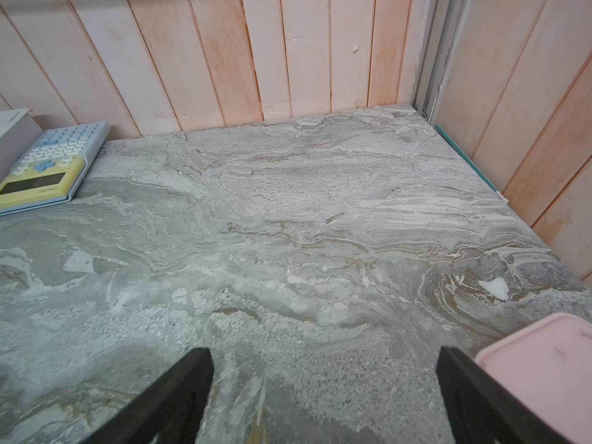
- Suppose the image is mirrored so that its left and right trade places. Is the pink tray at x=559, y=364 then on the left or right side?
- Left
- Which direction, right or left, would a camera pan that heads toward the pink tray at x=559, y=364?
- Right
